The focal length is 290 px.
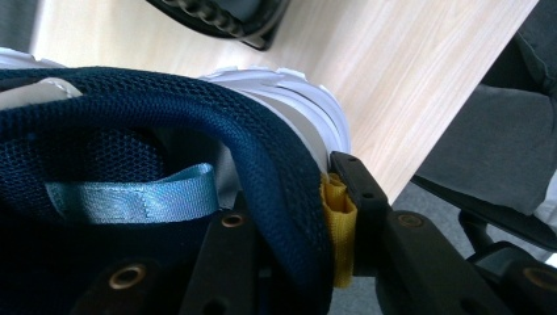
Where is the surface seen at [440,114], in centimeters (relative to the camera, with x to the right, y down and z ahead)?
(21.1, -5.6, 36.9)

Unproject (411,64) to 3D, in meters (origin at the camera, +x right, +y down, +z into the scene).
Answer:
(0.169, -0.118, 0.362)

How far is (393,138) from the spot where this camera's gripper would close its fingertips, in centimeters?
31.3

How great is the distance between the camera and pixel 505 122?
435mm

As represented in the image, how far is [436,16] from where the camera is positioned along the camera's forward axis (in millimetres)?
344

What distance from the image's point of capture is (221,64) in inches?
15.84

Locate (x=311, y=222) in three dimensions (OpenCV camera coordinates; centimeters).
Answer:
(0.9, 1.7, 7.4)

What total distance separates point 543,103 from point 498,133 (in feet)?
0.296

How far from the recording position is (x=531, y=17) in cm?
42.8

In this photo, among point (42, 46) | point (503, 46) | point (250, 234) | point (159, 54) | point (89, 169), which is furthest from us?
point (42, 46)

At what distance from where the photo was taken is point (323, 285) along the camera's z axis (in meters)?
0.072

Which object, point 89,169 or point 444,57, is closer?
point 89,169

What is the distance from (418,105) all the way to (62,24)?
0.530m

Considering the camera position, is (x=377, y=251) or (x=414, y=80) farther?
(x=414, y=80)

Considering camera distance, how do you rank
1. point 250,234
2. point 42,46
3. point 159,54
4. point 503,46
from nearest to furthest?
point 250,234
point 503,46
point 159,54
point 42,46

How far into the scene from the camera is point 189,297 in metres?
0.050

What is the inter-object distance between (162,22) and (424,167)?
0.466 metres

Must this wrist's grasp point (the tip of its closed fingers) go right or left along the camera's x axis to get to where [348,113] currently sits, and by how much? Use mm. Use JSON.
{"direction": "right", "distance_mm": 86}

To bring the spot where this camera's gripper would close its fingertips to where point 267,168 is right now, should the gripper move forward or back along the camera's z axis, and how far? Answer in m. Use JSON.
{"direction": "back", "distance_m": 0.038}

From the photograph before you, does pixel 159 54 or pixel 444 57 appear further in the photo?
pixel 159 54

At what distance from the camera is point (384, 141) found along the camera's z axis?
391 millimetres

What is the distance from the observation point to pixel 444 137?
0.456m

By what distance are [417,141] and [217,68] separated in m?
0.294

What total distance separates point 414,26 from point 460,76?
0.280 ft

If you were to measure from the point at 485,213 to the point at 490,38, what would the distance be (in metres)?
0.283

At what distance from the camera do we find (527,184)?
430 mm

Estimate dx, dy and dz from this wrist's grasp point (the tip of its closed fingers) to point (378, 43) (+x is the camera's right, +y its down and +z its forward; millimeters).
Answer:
(118, -153, 249)
